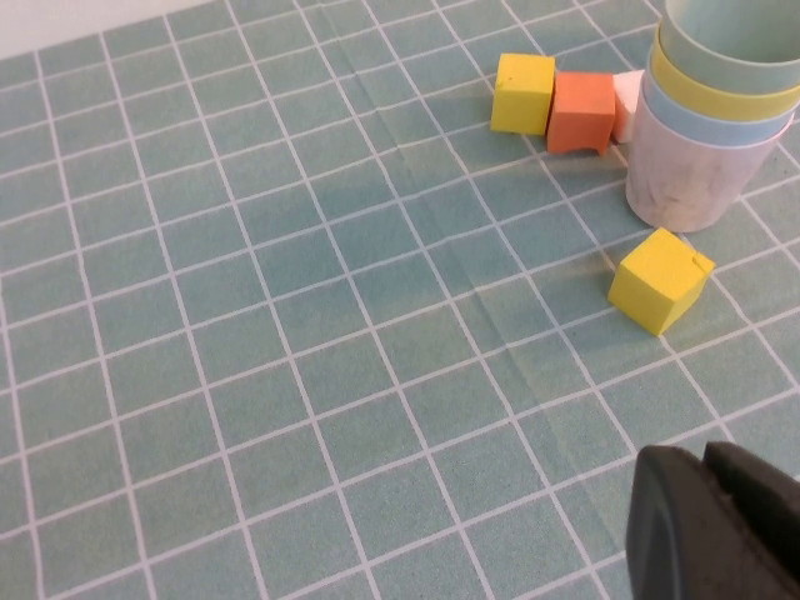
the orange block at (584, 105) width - 37 millimetres.
